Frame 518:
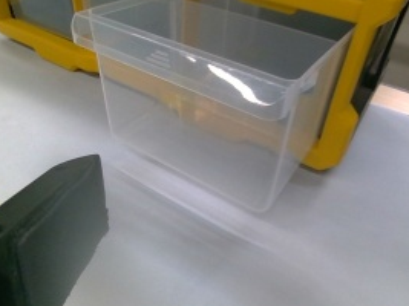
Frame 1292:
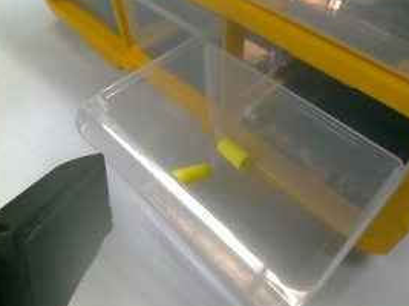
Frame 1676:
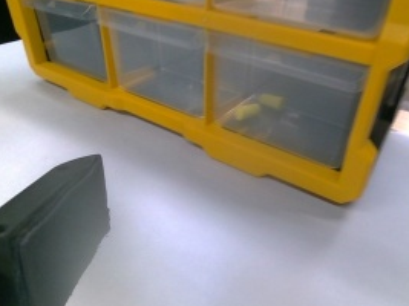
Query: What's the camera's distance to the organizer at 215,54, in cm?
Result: 23.9 cm
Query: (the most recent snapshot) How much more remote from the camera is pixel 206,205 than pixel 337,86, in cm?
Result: 5.0 cm
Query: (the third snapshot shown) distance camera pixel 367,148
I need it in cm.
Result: 20.4 cm
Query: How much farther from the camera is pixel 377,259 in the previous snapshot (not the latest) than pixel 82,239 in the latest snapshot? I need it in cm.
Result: 11.6 cm
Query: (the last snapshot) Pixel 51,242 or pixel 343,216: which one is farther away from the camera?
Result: Pixel 343,216
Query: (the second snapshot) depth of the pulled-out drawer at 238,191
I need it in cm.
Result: 23.2 cm
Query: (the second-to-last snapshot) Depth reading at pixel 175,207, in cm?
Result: 11.8 cm
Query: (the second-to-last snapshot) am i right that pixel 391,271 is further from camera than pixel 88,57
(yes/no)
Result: No
